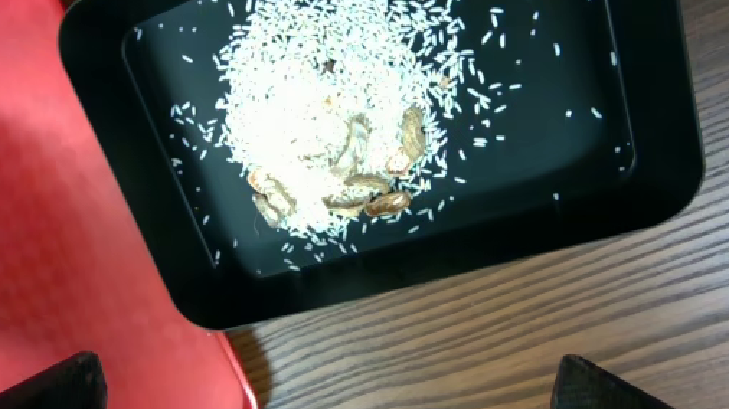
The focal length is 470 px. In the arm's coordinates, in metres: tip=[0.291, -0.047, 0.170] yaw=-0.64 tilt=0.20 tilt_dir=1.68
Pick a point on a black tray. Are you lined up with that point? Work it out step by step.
Black tray: at (558, 192)
Going straight down, the gripper lands at: (373, 182)
Offset right in the picture ≈ 0.099 m
Offset up in the picture ≈ -0.002 m
Picture right, in the arm's axes = (cos(yaw), sin(yaw)) = (cos(-0.64), sin(-0.64)) = (0.802, -0.597)
Picture up, in the arm's axes = (-sin(yaw), cos(yaw)) = (0.597, 0.802)
Move = offset right · picture right + offset up · picture up = 0.099 · (0.802, -0.597) + (-0.002) · (0.597, 0.802) = (0.078, -0.061) m
New position = tip + move = (0.291, -0.047) + (0.078, -0.061) = (0.369, -0.108) m
Length of the move = √(0.078² + (-0.061)²) = 0.099 m
Lined up (within 0.02 m)? 0.099 ≥ 0.02, so no
